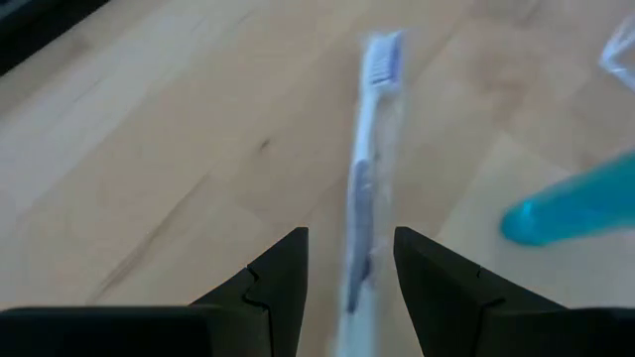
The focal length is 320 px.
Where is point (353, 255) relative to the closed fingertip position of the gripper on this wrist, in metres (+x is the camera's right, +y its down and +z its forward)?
(0.003, 0.010, 0.019)

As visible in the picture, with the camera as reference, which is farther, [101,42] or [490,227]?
[101,42]

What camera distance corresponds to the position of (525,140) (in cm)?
15.0

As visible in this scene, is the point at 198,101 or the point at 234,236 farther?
the point at 198,101

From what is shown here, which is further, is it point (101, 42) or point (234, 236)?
point (101, 42)

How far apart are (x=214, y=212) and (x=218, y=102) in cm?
5.4

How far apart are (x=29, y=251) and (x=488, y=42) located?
9.13 inches

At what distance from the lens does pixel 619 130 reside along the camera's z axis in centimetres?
15.3

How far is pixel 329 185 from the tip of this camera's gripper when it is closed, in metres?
0.03

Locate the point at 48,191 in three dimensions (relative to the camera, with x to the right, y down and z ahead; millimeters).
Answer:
(-114, 4, 133)

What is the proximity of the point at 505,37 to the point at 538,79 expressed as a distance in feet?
0.10

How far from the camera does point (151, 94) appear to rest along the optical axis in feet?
0.50

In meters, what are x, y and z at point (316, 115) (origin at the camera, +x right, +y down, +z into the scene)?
(-0.002, -0.031, 0.150)

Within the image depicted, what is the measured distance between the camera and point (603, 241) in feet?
0.44

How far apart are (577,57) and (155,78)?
0.22m

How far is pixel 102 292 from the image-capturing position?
0.12 meters

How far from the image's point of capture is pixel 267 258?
80 mm

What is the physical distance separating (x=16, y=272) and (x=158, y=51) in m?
0.11

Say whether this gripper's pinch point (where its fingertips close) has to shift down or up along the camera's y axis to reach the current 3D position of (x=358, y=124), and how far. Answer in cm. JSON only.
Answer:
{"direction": "up", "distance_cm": 4.5}

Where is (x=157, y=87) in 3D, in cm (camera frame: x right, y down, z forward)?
(-7.8, -4.5, 15.3)

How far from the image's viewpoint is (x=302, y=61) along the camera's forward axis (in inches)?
6.33

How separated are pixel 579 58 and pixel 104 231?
0.24 meters

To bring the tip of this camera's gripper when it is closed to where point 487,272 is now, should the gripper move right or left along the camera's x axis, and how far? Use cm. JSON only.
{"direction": "right", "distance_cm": 2.7}

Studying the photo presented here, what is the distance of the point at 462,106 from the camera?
0.15m

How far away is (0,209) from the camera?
5.11 inches
